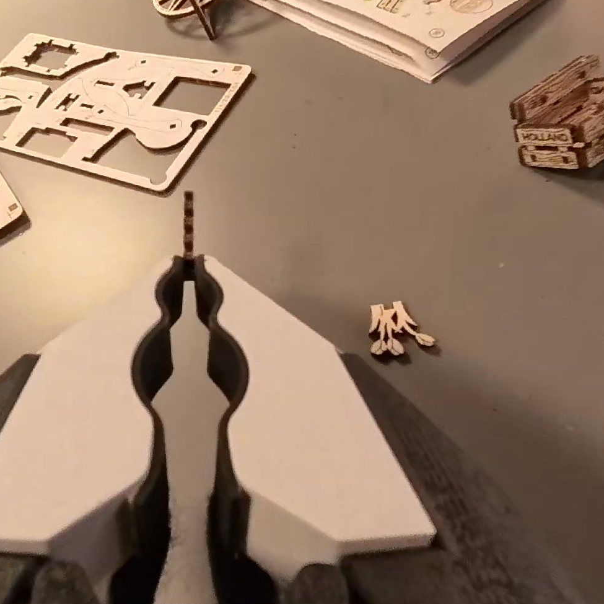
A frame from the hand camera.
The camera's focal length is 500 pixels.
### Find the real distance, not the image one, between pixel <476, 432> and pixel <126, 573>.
11.2cm.

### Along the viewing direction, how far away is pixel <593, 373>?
17.0cm.

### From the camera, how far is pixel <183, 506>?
15.0cm.

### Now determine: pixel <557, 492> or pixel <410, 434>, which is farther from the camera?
Pixel <557, 492>.

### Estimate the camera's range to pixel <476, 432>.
16.1cm.

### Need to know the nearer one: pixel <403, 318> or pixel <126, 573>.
Pixel <126, 573>.

